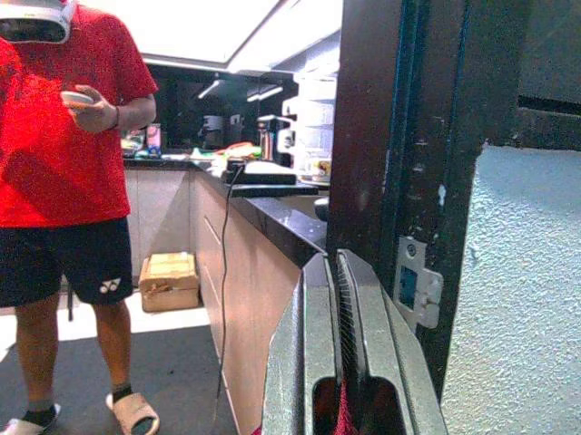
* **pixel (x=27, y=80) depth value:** 90.9 centimeters
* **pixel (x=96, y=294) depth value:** 105.1 centimeters
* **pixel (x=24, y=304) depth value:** 100.7 centimeters
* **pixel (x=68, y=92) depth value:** 85.8 centimeters
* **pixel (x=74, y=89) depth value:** 94.0 centimeters
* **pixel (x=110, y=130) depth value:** 100.1 centimeters
